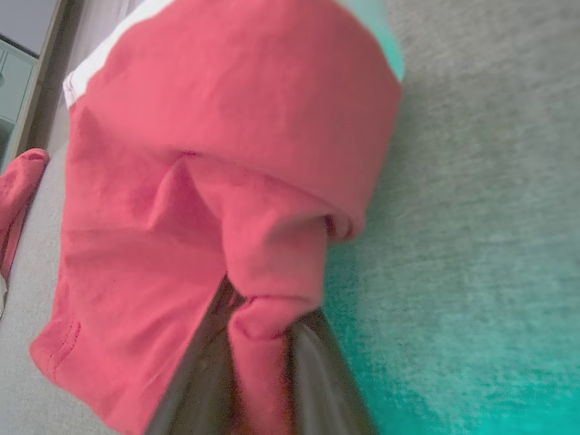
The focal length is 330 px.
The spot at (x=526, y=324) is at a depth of 69 mm.
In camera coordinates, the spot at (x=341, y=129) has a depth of 70 mm.
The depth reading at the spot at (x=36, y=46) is 1848 mm.
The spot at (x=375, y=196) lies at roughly 95 mm from the camera.
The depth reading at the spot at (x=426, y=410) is 74 mm.
